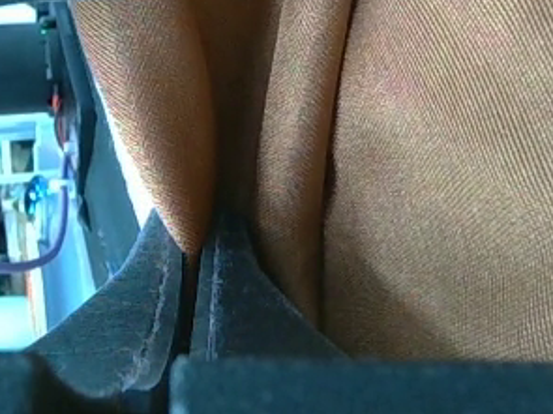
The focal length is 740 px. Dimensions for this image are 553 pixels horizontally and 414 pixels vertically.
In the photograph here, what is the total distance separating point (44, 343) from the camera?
83mm

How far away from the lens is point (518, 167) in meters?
0.09

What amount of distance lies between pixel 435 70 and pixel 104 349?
0.06m

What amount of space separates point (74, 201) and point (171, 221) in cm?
44.6

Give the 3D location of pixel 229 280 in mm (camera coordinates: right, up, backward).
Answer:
(-7, -10, -104)

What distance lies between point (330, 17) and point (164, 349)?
5.9 centimetres

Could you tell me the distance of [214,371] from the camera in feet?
0.11

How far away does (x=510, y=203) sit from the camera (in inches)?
3.61

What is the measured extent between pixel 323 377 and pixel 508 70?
0.208 feet

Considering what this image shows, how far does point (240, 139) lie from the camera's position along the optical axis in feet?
0.42

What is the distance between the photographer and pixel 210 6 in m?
0.12

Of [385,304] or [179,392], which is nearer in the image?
[179,392]

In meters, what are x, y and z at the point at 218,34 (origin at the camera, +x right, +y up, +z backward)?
(-0.010, 0.029, -0.120)

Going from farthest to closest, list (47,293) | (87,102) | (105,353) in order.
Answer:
(47,293), (87,102), (105,353)

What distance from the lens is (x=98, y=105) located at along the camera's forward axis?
0.40 m

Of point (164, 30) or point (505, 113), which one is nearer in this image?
point (505, 113)

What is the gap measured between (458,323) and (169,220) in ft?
0.16

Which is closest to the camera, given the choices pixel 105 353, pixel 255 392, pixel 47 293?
pixel 255 392

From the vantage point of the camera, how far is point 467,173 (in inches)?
3.85

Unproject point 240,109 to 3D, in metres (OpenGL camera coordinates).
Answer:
(-0.006, 0.017, -0.128)

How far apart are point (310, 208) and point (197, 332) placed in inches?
1.77

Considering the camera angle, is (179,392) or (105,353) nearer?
(179,392)

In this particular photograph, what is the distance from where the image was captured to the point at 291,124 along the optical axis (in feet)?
0.39
